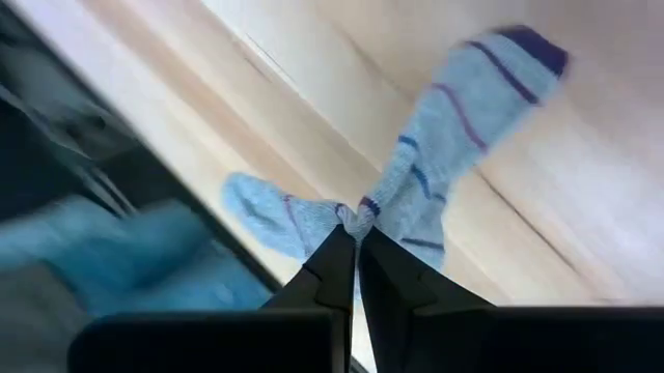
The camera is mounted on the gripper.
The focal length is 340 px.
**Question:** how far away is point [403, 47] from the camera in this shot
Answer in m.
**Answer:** 0.162 m

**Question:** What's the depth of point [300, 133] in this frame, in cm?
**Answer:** 21.1 cm

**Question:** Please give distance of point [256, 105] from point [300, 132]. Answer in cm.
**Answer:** 3.5 cm

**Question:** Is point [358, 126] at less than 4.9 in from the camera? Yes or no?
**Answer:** no

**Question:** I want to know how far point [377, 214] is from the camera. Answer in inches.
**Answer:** 4.3 in

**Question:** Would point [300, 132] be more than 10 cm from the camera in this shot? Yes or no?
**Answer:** yes

